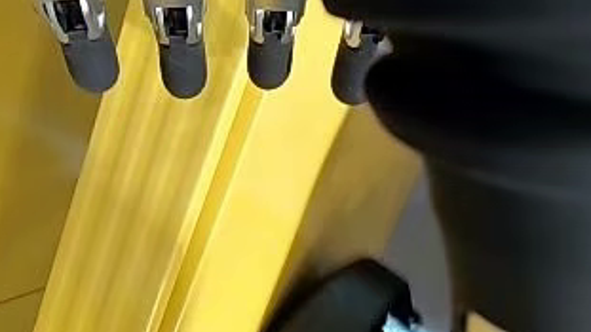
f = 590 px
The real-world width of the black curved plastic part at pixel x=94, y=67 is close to 1.2 centimetres.
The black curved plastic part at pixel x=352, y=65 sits 14.1 centimetres from the camera.
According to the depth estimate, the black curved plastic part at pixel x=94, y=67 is 14.6 centimetres from the camera.
